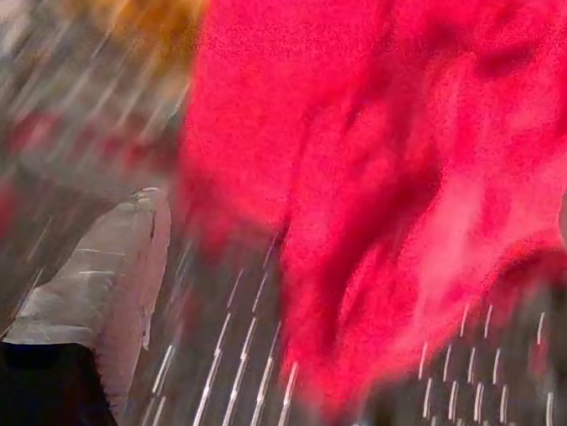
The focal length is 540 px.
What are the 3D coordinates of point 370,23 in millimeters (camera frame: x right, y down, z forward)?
(42, -89, 251)

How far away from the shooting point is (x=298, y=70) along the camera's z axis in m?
0.250

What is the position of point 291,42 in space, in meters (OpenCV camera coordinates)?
(0.005, -0.078, 0.248)

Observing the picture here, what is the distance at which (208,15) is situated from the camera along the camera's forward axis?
9.44 inches

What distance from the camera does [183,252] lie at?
8.84 inches

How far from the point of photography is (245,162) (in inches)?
9.62

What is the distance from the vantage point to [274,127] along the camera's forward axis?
0.813 feet

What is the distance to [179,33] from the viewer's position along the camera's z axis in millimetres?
251

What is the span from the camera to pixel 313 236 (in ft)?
0.763

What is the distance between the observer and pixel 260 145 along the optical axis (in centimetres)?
24.7

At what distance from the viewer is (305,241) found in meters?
0.233

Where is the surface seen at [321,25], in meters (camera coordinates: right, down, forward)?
(0.018, -0.086, 0.249)

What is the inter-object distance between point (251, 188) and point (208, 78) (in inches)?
2.05

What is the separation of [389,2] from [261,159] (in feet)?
0.313
